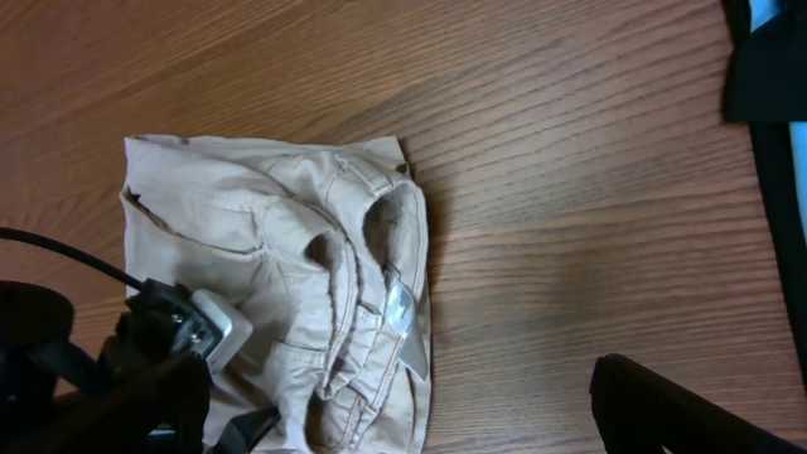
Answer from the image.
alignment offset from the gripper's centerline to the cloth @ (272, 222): Left: 8.8 cm, down: 4.3 cm.
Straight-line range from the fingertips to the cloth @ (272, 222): 20.7 cm.
